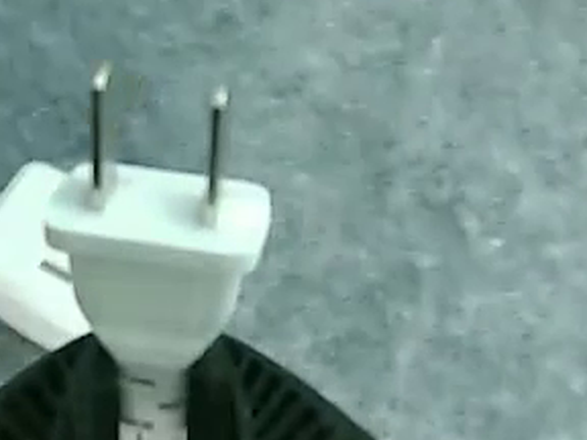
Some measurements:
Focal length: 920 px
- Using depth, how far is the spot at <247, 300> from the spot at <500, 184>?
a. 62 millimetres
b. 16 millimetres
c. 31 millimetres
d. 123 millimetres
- a
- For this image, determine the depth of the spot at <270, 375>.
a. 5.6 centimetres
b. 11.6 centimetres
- b
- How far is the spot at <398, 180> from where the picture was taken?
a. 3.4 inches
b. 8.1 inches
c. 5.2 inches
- b
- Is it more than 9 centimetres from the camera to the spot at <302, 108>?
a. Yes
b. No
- a
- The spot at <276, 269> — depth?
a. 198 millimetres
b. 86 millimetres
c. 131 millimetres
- a
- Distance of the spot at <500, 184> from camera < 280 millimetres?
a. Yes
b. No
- a
